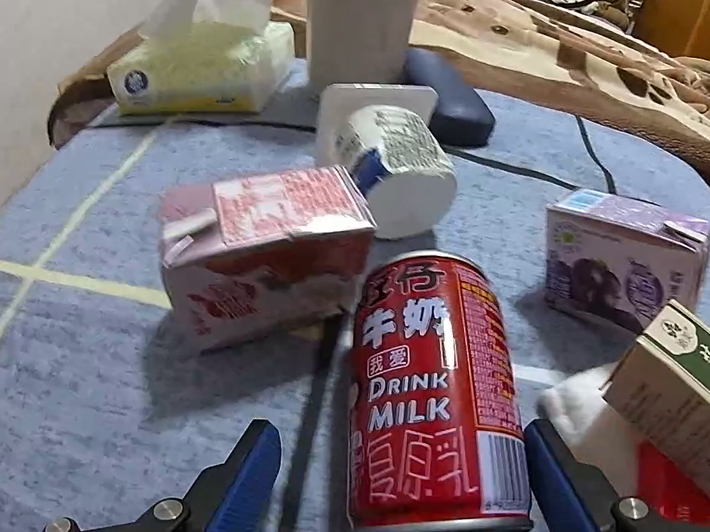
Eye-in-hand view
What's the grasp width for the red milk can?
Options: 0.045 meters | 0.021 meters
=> 0.045 meters
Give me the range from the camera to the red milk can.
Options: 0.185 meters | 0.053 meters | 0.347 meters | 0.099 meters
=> 0.099 meters
